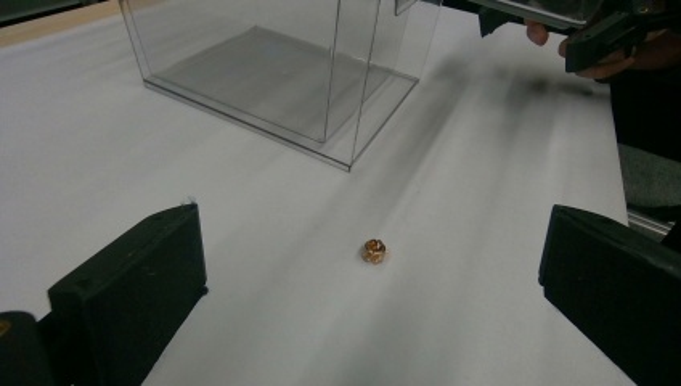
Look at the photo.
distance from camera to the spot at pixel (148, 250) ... 6.7 centimeters
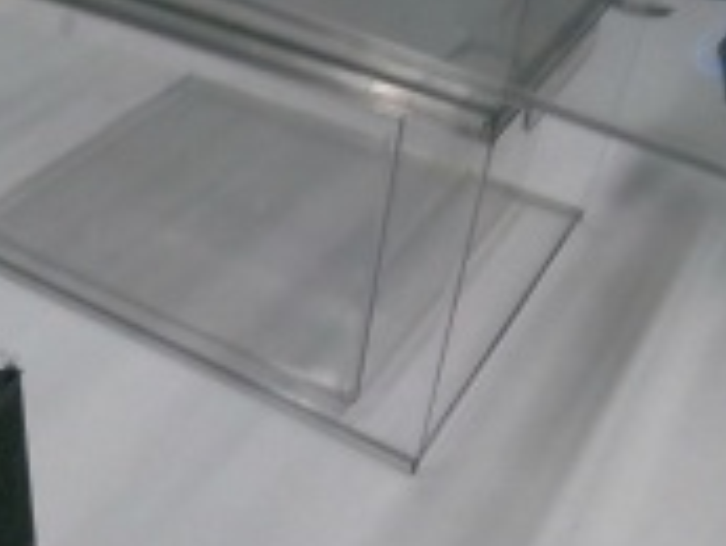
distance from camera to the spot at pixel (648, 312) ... 33.1 centimeters
